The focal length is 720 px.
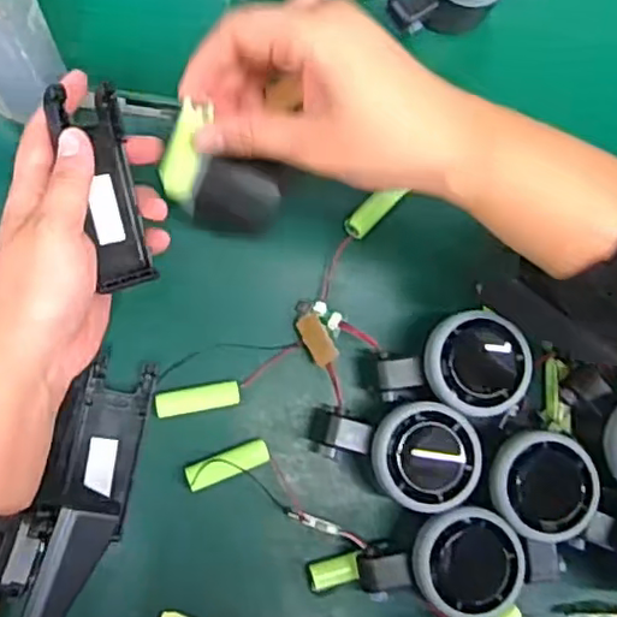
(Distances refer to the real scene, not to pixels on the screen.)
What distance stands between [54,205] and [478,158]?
0.184m

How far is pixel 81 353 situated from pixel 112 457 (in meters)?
0.102

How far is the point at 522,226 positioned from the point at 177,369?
0.740ft

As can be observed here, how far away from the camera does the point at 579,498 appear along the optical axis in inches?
16.03

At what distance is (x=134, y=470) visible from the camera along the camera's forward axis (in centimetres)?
42.1

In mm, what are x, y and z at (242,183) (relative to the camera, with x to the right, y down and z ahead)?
(-35, -66, 378)

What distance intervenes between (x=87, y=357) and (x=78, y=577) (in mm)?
104

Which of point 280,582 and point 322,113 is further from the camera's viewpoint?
point 280,582

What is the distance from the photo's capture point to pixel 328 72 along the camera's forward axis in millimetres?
281

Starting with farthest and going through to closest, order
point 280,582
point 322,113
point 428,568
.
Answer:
point 280,582
point 428,568
point 322,113

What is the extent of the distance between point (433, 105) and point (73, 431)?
26.7 centimetres

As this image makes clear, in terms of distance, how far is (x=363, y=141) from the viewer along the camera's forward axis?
0.954 ft

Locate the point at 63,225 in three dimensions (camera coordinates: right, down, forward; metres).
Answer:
(-0.109, -0.037, 0.314)

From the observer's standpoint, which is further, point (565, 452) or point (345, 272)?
point (345, 272)

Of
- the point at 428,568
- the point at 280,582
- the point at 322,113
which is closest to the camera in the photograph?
the point at 322,113

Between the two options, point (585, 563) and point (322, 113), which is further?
point (585, 563)

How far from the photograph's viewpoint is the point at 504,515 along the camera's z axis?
1.322 ft

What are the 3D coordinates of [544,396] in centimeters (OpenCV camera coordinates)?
(14.7, 5.5, 46.6)

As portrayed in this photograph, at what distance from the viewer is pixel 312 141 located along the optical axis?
0.968ft

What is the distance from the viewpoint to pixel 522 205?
0.292 meters

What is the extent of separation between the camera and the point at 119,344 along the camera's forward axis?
1.420 feet

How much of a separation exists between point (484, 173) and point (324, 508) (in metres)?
0.234

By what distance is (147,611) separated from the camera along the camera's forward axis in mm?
415
